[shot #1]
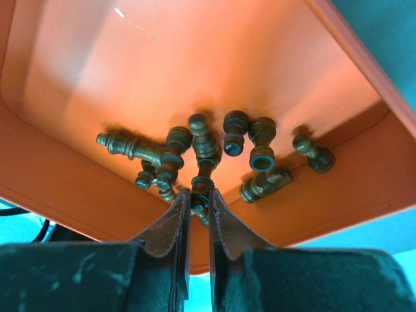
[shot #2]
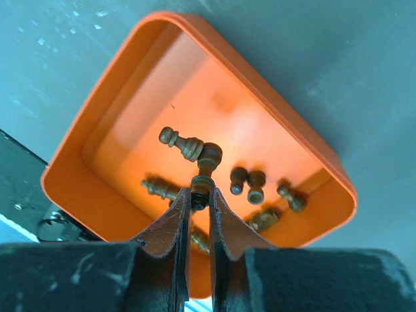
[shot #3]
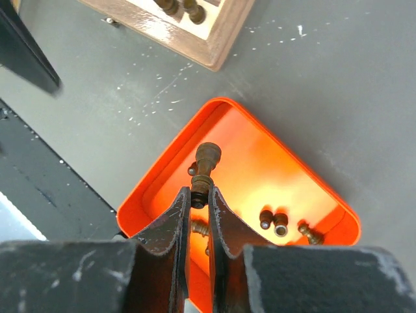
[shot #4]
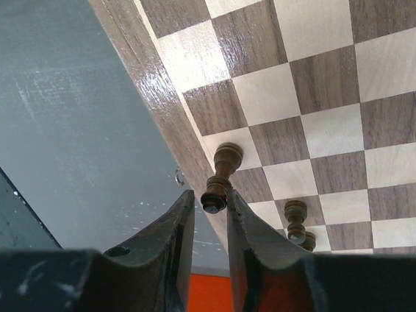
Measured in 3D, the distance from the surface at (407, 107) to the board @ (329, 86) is 4.1 centimetres.
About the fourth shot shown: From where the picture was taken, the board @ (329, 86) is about 14.2 centimetres away.
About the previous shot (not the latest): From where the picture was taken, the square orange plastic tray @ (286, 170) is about 28.1 centimetres away.
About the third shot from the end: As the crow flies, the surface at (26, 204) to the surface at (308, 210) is 31.5 centimetres.
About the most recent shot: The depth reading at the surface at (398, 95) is 13.7 centimetres.
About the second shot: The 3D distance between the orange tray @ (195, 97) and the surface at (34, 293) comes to 19.4 centimetres.
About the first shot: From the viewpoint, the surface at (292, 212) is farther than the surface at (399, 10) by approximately 5.2 centimetres.
